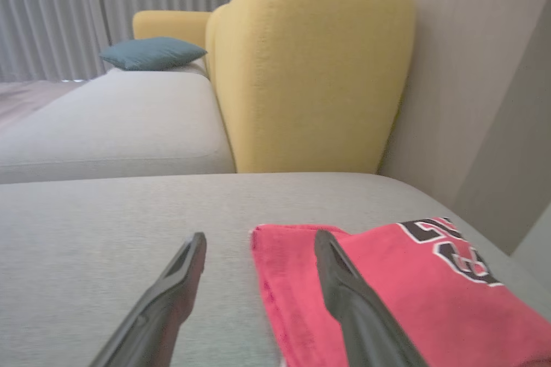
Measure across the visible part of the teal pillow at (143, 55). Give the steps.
Physical span ≈ 55.8 cm
Endpoints: (103, 60), (202, 48)
Span in pixels = √((202 - 103)² + (60 - 48)²) = 100 px
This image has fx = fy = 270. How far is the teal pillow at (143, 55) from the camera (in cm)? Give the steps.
Distance from the camera = focal length · physical span / span in pixels = 270 · 55.8 / 100 = 150.7 cm
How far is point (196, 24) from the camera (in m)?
2.30
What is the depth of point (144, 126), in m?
0.61
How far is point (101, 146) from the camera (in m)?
0.55
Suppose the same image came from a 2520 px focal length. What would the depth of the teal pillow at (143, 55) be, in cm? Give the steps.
Distance from the camera = focal length · physical span / span in pixels = 2520 · 55.8 / 100 = 1406.2 cm
